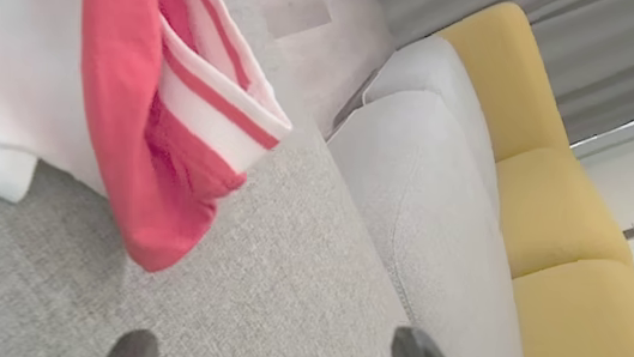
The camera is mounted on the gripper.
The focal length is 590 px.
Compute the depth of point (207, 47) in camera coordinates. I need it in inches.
Approximately 6.7 inches.
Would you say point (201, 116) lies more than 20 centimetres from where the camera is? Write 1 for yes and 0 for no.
0
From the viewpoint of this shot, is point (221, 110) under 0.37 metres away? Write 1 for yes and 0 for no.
1
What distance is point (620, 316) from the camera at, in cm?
Roughly 133.1 centimetres from the viewpoint.
